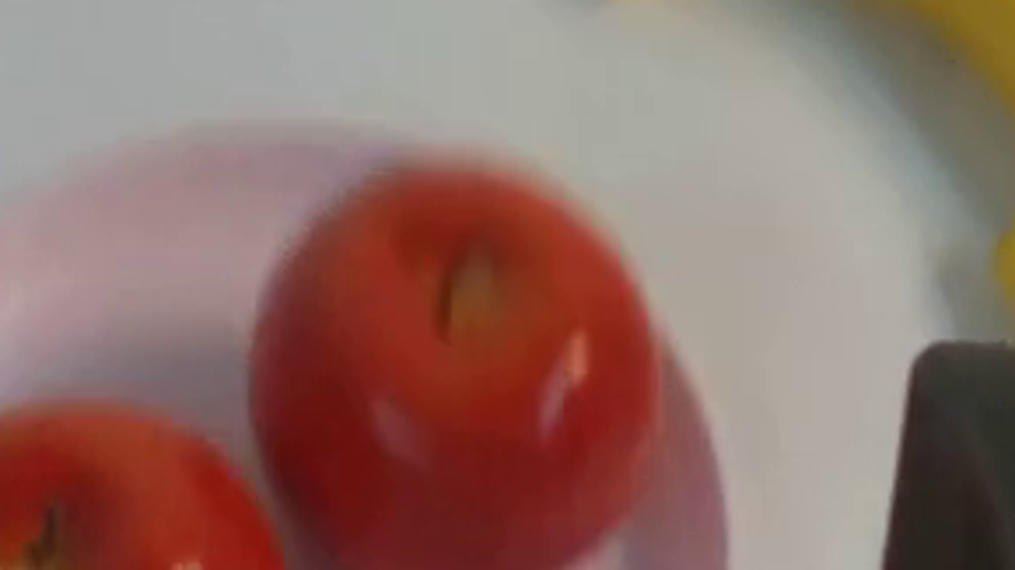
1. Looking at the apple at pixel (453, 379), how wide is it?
Approximately 7.7 centimeters.
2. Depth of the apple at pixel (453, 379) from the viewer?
Approximately 37.5 centimeters.
